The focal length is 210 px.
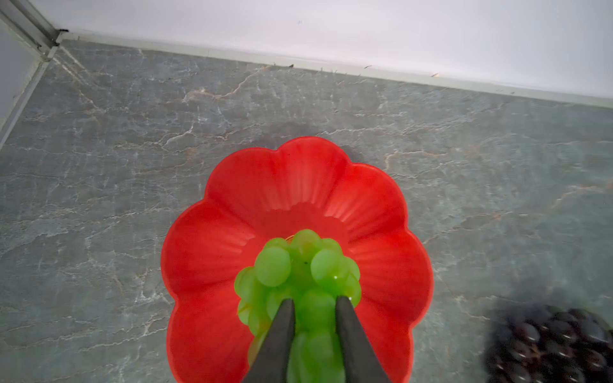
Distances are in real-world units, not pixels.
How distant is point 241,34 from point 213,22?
0.135 feet

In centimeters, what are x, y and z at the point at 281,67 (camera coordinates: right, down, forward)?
(-4.3, -18.2, 34.4)

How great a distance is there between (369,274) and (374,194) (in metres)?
0.085

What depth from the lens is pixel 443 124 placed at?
1.116 ft

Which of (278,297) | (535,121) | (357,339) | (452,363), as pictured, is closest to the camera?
(357,339)

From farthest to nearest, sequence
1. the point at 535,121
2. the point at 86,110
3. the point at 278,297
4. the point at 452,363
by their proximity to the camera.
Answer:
the point at 535,121
the point at 86,110
the point at 452,363
the point at 278,297

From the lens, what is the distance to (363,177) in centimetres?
24.7

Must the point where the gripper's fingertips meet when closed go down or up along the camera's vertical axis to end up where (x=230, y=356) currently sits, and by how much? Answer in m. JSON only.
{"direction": "down", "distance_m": 0.091}

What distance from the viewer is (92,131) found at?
0.915ft

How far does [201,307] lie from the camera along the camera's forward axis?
7.87 inches

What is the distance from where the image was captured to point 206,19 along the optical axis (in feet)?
1.033

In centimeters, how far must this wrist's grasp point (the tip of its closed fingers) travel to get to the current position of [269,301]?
1.8

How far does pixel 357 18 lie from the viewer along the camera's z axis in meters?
0.305

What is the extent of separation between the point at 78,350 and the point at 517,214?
53.8 cm

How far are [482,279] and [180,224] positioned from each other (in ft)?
1.161

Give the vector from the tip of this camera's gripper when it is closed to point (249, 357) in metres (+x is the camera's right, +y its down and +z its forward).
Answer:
(-0.029, 0.028, 0.014)

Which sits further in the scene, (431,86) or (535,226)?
(431,86)

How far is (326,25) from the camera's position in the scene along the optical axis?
1.034 ft

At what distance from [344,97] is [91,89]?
0.360 m

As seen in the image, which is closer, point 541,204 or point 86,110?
point 86,110

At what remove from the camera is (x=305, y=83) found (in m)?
0.338

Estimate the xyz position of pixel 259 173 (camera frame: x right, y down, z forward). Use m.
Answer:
(-0.056, -0.016, 0.246)

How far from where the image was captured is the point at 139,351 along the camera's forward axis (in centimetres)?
21.3

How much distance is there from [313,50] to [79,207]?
369mm

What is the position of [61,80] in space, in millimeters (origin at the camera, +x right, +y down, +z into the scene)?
(-341, -139, 297)

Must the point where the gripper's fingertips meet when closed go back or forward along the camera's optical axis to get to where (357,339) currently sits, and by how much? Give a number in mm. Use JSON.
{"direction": "back", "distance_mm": 26}
